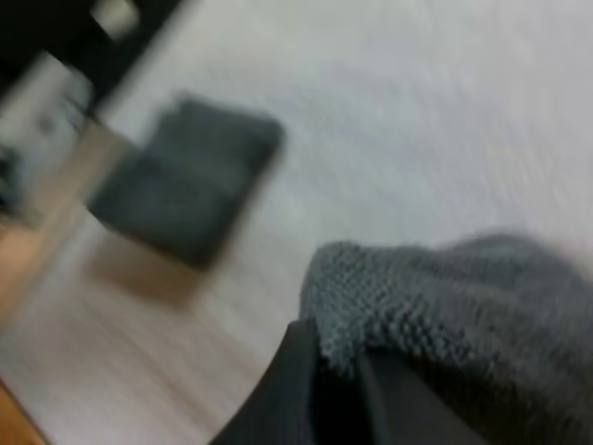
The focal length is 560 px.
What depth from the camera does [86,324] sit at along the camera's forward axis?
1.549 ft

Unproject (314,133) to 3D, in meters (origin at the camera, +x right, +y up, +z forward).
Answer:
(0.009, 0.076, 0.443)

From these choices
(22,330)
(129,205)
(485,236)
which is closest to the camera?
(485,236)

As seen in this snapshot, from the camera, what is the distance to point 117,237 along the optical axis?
493 millimetres

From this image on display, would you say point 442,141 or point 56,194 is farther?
point 56,194

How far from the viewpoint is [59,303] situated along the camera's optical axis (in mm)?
494

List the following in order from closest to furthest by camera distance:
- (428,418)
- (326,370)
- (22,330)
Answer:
(428,418) < (326,370) < (22,330)

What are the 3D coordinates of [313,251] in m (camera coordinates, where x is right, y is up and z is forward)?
(0.007, -0.015, 0.404)

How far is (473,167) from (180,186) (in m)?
0.214

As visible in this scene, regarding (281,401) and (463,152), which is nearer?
(281,401)

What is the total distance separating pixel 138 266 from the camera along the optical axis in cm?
47.0

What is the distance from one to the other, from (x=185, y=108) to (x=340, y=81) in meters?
0.134

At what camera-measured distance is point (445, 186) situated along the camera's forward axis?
14.92 inches

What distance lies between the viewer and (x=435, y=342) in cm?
10.0

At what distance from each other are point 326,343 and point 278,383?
0.017 meters

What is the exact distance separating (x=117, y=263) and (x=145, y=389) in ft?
0.376

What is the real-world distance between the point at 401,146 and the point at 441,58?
7.5 centimetres

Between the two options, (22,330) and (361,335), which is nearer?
(361,335)

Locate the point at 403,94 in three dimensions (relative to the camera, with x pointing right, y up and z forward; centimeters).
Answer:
(7.5, 10.2, 42.2)

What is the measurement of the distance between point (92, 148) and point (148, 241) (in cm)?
15.5

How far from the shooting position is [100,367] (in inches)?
17.68

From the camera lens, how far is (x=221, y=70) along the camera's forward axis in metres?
0.516

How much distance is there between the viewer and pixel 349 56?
1.504 ft
